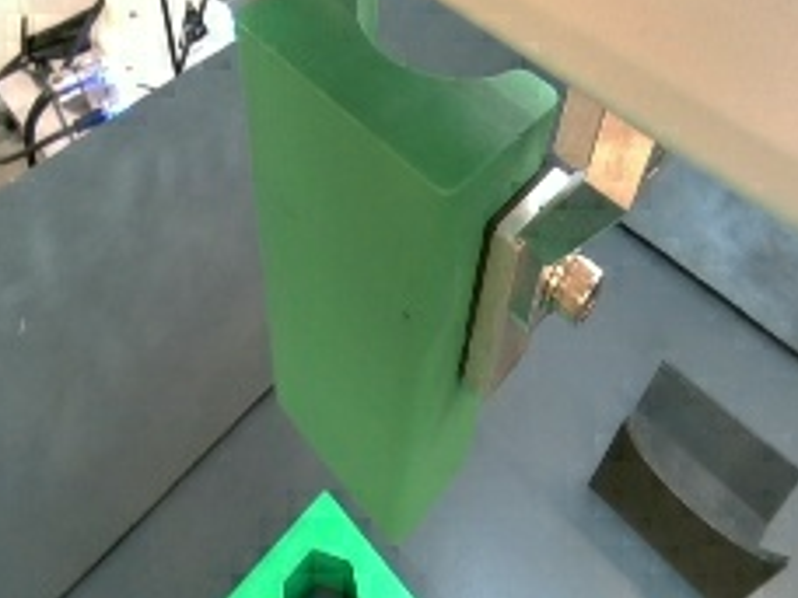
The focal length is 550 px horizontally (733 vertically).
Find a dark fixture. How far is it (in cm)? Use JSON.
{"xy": [705, 480], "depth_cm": 45.7}
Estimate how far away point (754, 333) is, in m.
0.533
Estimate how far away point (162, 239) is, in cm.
43.4
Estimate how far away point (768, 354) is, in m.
0.522
